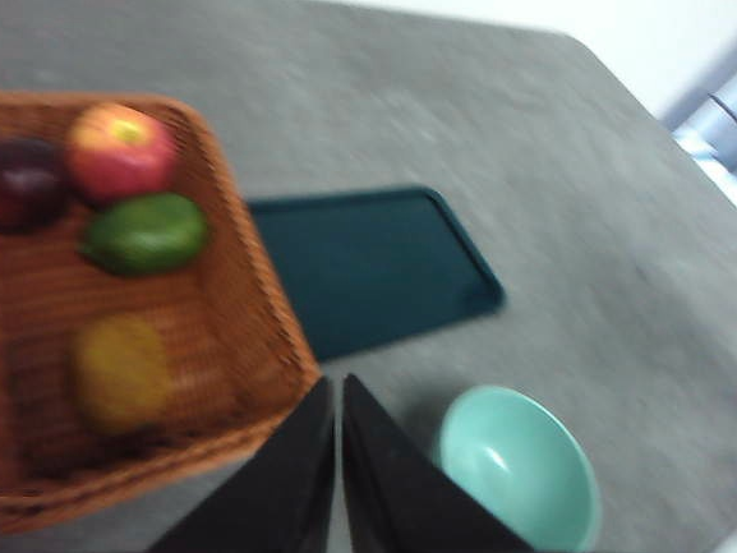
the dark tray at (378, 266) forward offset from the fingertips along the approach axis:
38.7 centimeters
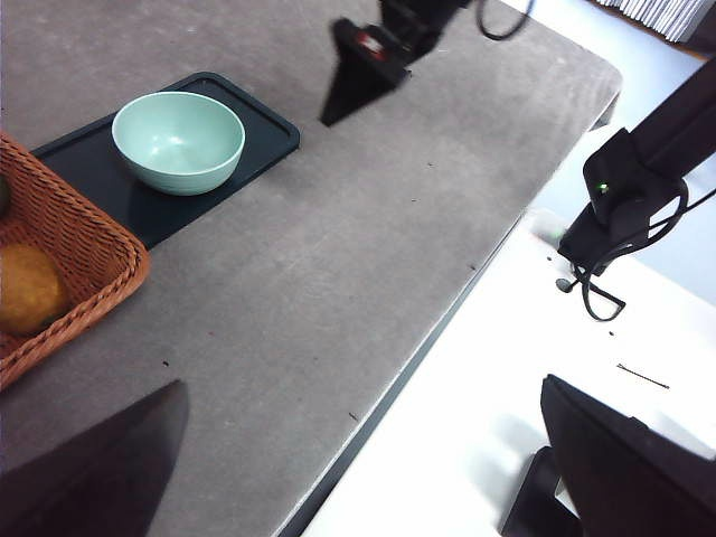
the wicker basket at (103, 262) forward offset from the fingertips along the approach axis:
28.7 centimeters
